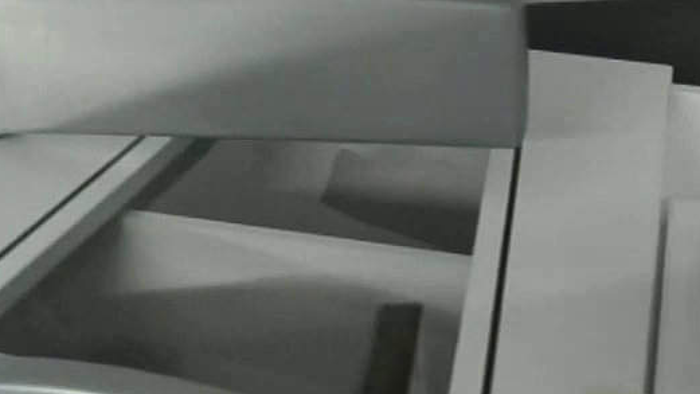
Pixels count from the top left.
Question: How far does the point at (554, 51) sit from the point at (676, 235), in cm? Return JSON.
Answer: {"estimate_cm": 17.0}

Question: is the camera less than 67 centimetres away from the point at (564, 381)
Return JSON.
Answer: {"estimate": true}

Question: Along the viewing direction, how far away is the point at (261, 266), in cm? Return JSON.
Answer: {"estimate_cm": 37.3}

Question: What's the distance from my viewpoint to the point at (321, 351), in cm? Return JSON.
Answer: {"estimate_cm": 38.6}

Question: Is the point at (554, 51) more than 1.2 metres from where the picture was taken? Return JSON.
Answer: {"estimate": false}

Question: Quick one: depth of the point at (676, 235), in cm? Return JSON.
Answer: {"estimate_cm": 34.7}

